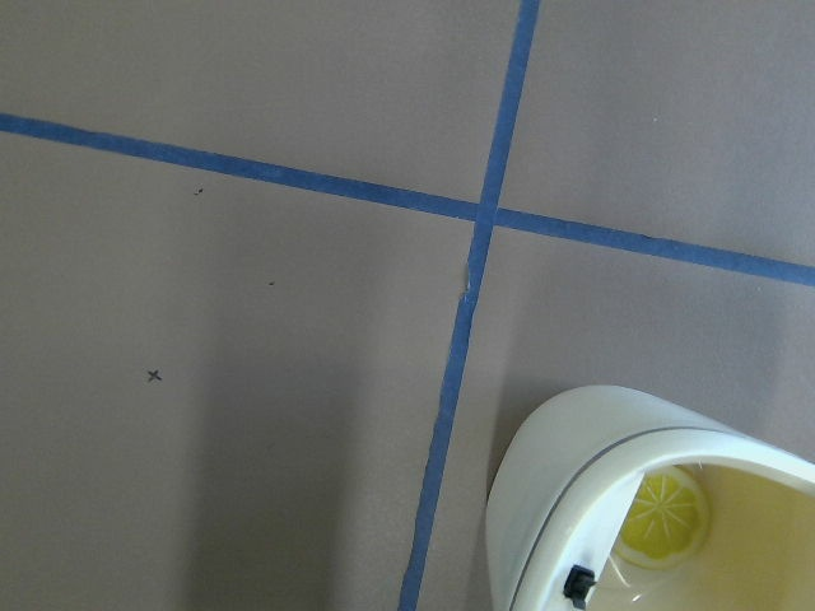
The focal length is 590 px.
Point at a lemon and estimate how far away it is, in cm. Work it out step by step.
Location: (664, 531)
Edges: (647, 568), (688, 475)
Apparent span = √((688 − 647)² + (568 − 475)²) = 102 px
Actual span ≈ 5.7 cm
Depth = focal length × actual span ÷ apparent span = 590 × 5.7 ÷ 102 = 33.0 cm
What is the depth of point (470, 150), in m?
0.323
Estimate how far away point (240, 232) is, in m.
0.329
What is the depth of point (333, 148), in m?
0.325
